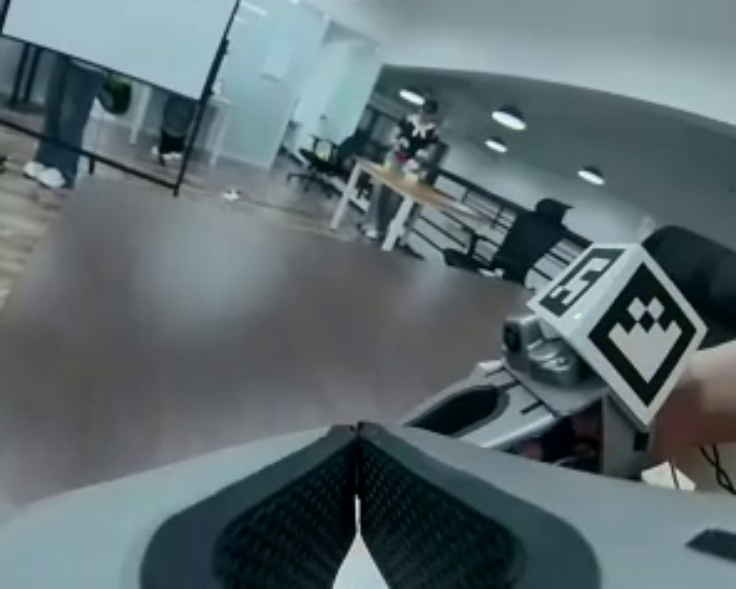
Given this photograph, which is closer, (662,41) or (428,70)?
(662,41)

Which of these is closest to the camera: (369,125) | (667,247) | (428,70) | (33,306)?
(33,306)

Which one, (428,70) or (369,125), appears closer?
(428,70)

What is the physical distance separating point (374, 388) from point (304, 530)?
0.978 ft

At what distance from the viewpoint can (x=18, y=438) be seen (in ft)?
0.531

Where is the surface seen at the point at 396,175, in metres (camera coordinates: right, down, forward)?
(0.269, -1.081, 3.286)

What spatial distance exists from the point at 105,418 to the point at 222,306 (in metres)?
0.186

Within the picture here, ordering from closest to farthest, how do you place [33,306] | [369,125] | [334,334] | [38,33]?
[33,306]
[334,334]
[38,33]
[369,125]

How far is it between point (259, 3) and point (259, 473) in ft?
17.416

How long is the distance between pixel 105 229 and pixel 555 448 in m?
0.492

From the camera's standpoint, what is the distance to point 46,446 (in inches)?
6.67

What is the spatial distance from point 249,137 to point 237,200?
1.915m

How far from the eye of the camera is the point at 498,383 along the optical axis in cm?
23.1

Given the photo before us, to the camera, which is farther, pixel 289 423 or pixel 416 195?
pixel 416 195

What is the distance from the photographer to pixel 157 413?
234mm

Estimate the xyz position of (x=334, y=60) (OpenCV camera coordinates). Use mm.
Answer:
(-450, -3291, 4648)

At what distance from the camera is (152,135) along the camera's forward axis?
3819 mm

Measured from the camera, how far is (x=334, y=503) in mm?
94

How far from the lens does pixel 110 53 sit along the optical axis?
1.309 meters

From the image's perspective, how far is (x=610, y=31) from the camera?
7.803 feet

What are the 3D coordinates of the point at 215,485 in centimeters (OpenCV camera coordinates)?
(-3.2, 4.2, 7.4)

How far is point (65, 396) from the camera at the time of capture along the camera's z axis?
0.203m

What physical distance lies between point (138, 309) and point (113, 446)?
150 millimetres
